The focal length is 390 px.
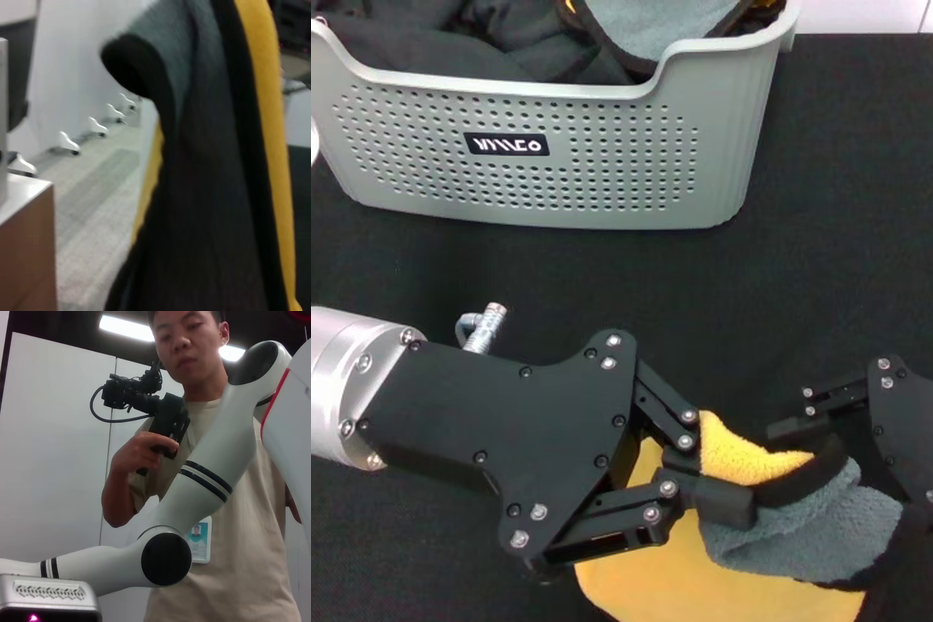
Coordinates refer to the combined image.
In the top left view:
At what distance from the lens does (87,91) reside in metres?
2.963

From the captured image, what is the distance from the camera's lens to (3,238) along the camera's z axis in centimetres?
89.0

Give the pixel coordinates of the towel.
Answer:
[212,162]

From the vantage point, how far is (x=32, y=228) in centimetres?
99.4

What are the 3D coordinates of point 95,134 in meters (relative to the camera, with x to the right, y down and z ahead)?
(-0.464, -0.162, 3.047)

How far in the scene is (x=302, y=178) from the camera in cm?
59.0

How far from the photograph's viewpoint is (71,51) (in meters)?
2.644

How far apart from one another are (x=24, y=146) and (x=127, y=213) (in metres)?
0.811

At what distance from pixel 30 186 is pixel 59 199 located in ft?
3.655

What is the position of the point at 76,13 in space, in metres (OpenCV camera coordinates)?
(-0.512, -0.925, 2.620)

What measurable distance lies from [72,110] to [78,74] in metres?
0.248

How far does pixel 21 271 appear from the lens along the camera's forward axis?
3.236 ft

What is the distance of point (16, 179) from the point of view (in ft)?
3.465

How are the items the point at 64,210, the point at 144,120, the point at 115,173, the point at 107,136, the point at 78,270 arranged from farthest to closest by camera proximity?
1. the point at 107,136
2. the point at 115,173
3. the point at 64,210
4. the point at 78,270
5. the point at 144,120

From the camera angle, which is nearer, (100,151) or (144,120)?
(144,120)

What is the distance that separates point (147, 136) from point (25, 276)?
1.610 ft

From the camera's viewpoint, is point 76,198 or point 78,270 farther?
point 76,198

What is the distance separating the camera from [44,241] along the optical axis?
1.060 m
